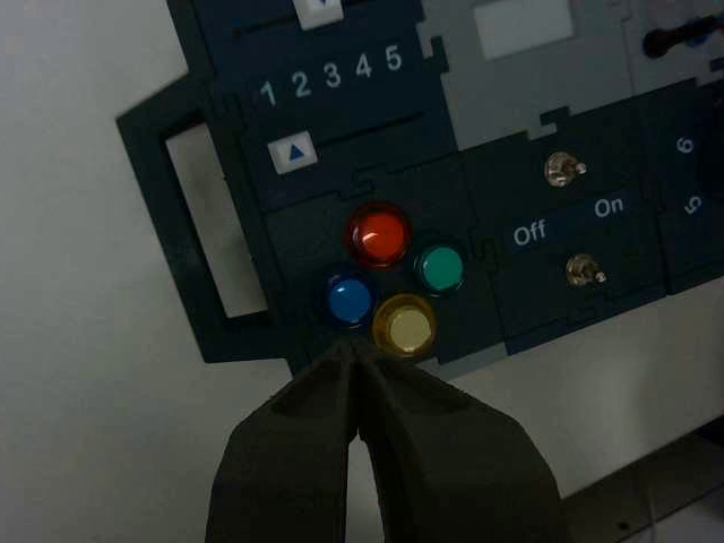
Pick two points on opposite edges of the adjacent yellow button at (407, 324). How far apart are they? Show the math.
Physical span ≈ 3.2 cm
Edge pixels: (374, 315), (436, 333)
Span in the image = sqrt((436 - 374)^2 + (333 - 315)^2) = 65 px
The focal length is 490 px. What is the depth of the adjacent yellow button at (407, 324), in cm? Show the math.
Depth = focal length * physical span / span in the image = 490 * 3.2 / 65 = 24.1 cm
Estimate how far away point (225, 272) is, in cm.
29.3
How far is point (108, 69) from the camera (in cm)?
27.8
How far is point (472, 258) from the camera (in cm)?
24.7
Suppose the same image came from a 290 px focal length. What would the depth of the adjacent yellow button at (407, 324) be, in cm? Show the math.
Depth = focal length * physical span / span in the image = 290 * 3.2 / 65 = 14.3 cm
